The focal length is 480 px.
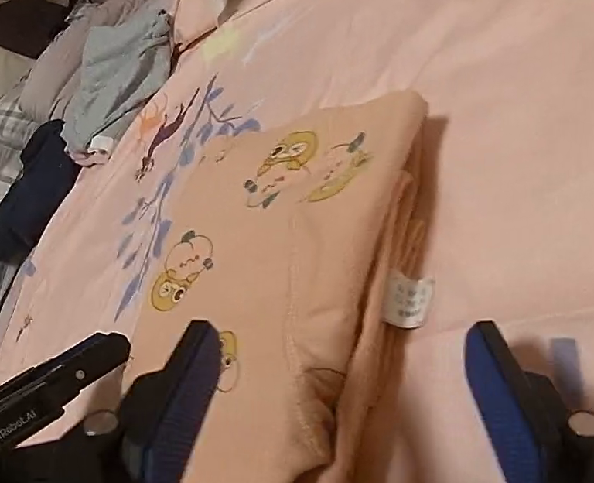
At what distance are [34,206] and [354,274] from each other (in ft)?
2.716

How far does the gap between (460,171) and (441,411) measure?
0.098 metres

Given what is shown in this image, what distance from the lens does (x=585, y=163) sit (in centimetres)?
14.3

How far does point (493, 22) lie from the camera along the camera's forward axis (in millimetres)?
214

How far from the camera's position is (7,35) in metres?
1.292

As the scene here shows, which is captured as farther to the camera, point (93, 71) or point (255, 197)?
point (93, 71)

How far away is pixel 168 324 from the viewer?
0.789 ft

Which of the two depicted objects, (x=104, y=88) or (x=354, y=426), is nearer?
(x=354, y=426)

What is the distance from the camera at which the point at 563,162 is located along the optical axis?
0.150m

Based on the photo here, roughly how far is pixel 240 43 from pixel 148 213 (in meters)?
0.222

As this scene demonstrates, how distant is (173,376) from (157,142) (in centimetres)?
49.6

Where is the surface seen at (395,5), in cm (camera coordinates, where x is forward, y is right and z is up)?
(29.9, 6.7, 16.5)

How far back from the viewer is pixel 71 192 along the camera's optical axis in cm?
77.1

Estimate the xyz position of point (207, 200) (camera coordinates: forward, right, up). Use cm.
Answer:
(27.1, -5.2, 2.3)

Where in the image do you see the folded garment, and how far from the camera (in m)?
[281, 323], 0.170 m

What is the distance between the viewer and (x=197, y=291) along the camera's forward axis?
23.2cm

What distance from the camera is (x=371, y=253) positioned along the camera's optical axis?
6.61 inches

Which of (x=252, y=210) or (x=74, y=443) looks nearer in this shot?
(x=74, y=443)
